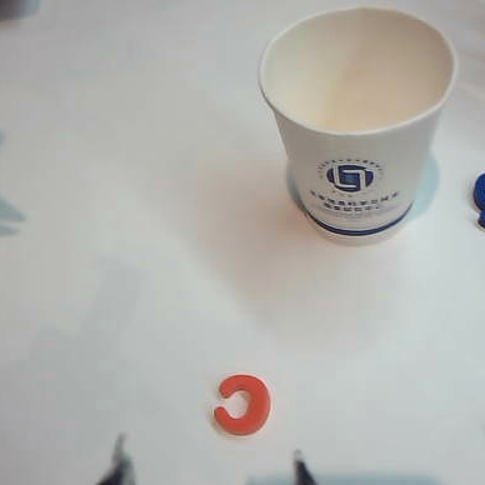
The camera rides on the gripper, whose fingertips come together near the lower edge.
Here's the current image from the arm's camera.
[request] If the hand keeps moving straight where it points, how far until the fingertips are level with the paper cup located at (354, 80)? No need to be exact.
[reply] 20 cm
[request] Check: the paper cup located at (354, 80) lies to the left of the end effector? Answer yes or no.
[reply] no
